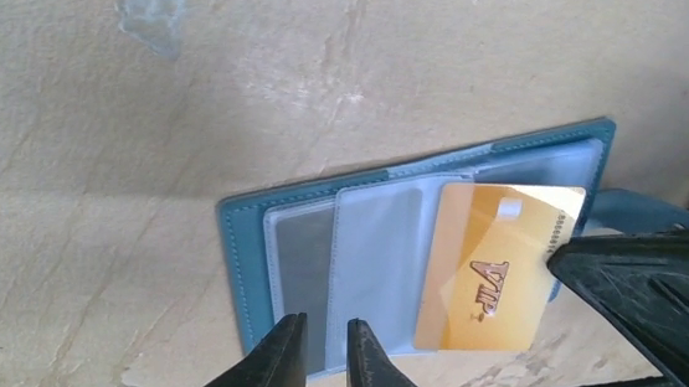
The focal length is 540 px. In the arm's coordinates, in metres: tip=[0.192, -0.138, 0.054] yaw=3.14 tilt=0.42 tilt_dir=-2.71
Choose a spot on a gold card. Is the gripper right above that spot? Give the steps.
Gold card: pixel (505, 222)
Spot straight below the gripper: (281, 235)
Offset right in the image ≈ 0.083 m
Offset up in the image ≈ -0.009 m (measured parallel to the ground, though from here the point appears above the landing spot)
Image right, in the arm's axes = (cos(yaw), sin(yaw)) = (cos(3.14), sin(3.14)) = (-1.000, 0.002)
Image up, in the arm's axes = (-sin(yaw), cos(yaw)) = (-0.002, -1.000)
Move = offset right × image right + offset up × image up = 0.083 × (-1.000, 0.002) + (-0.009) × (-0.002, -1.000) = (-0.083, 0.009) m
New position = tip + move = (0.192, -0.138) + (-0.083, 0.009) = (0.109, -0.129) m
Length of the move = √((-0.083)² + 0.009²) = 0.083 m
Lined up (within 0.02 m)? 0.083 ≥ 0.02, so no
